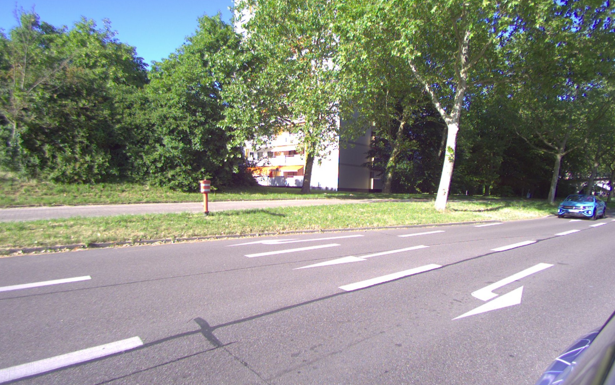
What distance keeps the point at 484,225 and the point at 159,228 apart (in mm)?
13050

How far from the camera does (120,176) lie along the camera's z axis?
17574 millimetres

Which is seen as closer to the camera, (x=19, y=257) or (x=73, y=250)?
(x=19, y=257)

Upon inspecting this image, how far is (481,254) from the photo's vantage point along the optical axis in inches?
330

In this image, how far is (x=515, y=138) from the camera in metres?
43.9

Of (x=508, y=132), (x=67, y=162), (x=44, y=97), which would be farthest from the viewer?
(x=508, y=132)

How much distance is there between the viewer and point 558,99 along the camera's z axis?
2657cm

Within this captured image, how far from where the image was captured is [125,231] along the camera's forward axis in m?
8.94

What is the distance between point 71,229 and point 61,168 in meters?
9.17

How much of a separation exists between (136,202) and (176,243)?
7.59m

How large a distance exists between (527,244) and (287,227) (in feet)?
23.7

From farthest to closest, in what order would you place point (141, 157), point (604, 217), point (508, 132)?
point (508, 132) → point (604, 217) → point (141, 157)

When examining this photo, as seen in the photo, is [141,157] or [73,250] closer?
[73,250]

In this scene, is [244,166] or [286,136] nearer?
[244,166]

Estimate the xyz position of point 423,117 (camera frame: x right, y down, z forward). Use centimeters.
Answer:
(1215, -756, 3558)

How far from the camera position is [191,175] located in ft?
60.2

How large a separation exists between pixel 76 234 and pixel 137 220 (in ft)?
6.19

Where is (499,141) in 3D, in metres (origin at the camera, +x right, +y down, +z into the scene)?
(21.85, -5.59, 39.04)

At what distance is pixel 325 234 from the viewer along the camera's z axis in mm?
11040

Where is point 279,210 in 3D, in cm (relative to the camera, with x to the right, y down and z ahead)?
(-117, 70, 1392)

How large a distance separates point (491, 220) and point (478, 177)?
27007 mm

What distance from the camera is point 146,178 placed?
696 inches

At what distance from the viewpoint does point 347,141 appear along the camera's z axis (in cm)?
3637
